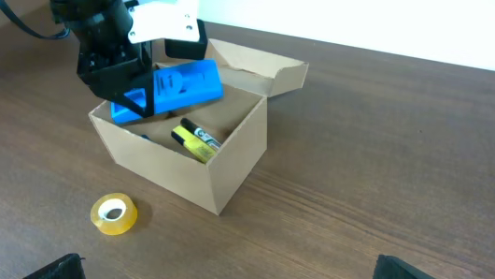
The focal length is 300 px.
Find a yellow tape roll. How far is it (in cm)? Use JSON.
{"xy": [113, 225], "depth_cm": 38.1}
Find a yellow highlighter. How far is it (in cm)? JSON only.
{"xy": [193, 144], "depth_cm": 46.7}
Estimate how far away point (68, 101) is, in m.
0.59
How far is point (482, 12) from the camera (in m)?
0.50
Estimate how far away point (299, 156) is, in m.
0.45
